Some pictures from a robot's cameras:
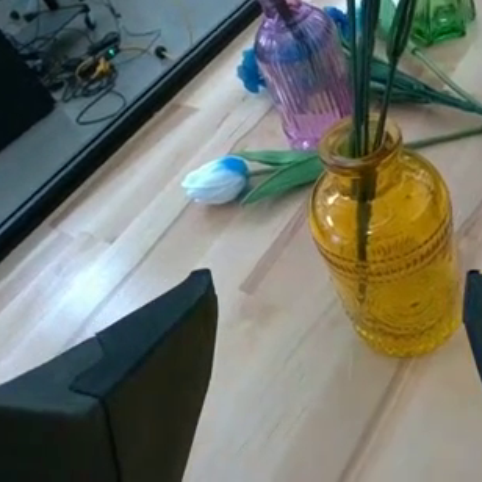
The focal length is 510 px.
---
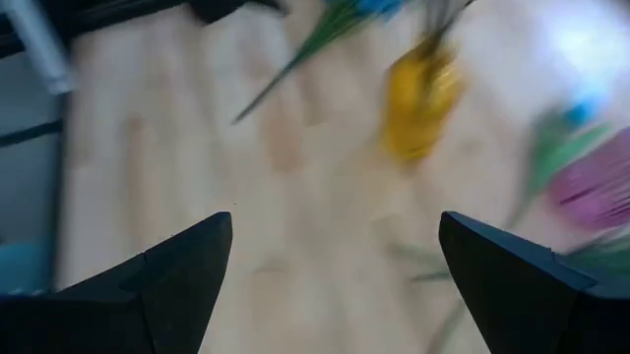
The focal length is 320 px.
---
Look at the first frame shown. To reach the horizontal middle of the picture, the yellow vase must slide left.
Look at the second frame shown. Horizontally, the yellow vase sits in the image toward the right.
